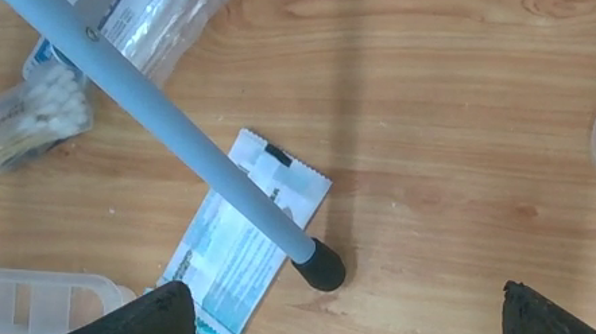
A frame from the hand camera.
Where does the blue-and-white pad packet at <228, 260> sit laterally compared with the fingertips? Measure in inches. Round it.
left by 3
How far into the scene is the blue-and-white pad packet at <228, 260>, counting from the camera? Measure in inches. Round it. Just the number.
12
